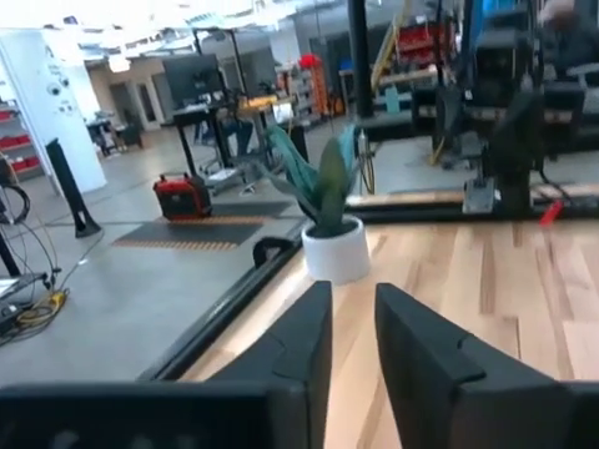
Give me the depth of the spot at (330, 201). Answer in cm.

57.4 cm

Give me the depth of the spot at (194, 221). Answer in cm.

378.0 cm

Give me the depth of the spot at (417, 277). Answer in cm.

57.0 cm

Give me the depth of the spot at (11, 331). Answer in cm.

251.2 cm

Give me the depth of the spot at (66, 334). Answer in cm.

233.1 cm

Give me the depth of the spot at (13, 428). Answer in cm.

3.7 cm

